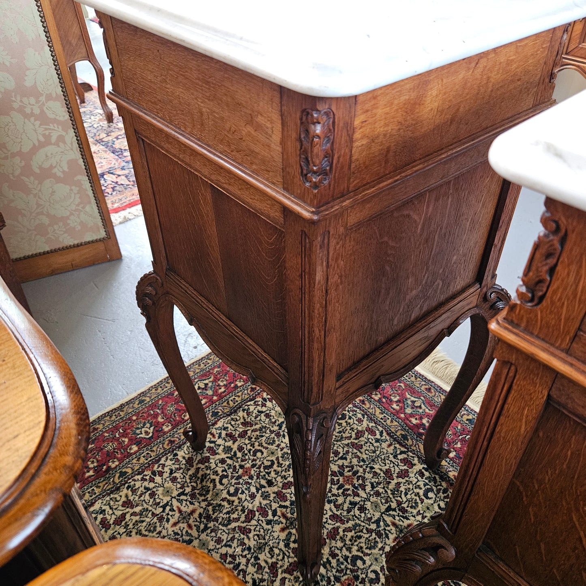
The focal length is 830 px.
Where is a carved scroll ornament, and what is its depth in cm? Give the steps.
Position in the image: (541, 261)
Edge pixels: (527, 305), (555, 219)
Apparent size = sqrt((555 - 527)^2 + (305 - 219)^2) = 90 px
True size: about 9.7 cm
Depth = focal length * true size / apparent size = 830 * 9.7 / 90 = 89.5 cm
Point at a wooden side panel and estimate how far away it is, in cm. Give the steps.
Position in the image: (221, 251)
Edge pixels: (146, 143), (284, 363)
Apparent size = sqrt((284 - 146)^2 + (363 - 143)^2) = 260 px
True size: about 39.3 cm
Depth = focal length * true size / apparent size = 830 * 39.3 / 260 = 125.5 cm
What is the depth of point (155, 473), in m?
1.757
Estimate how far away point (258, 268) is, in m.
1.187
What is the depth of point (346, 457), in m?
1.788
